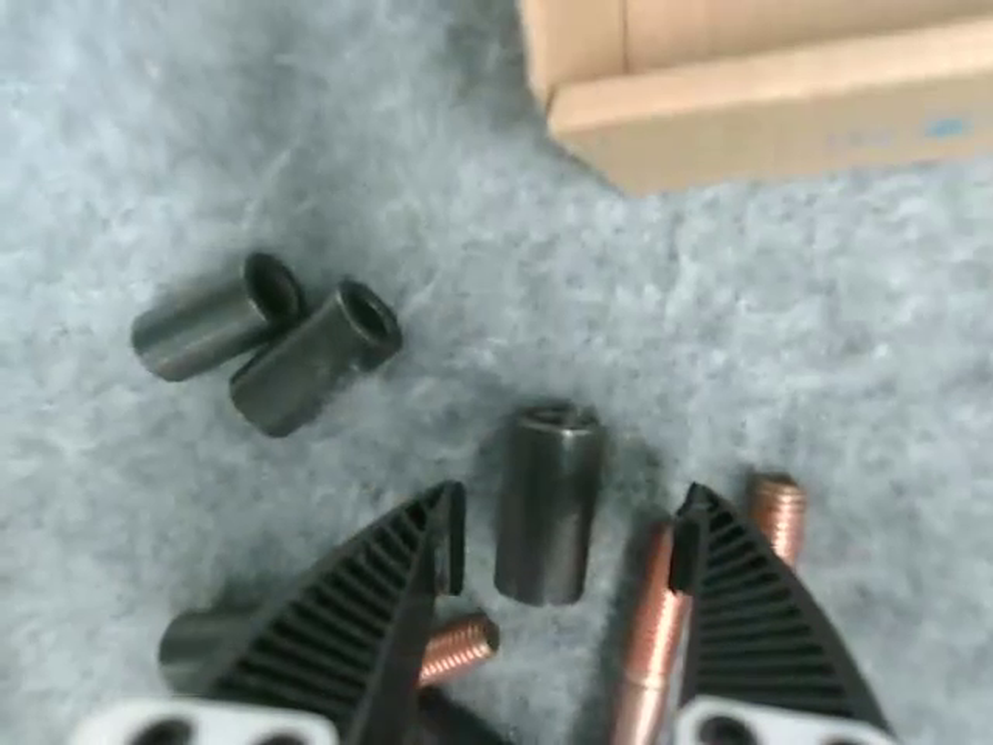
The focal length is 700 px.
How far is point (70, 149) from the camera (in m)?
0.181
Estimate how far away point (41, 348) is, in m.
0.191
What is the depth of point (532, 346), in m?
0.143
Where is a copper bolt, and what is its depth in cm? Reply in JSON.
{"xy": [467, 643], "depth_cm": 15.0}
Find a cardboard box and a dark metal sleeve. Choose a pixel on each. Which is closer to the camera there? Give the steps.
Cardboard box: pixel (674, 93), depth: about 8.6 cm
Dark metal sleeve: pixel (222, 318), depth: about 15.5 cm
Comparison: 8.6 < 15.5
Answer: cardboard box
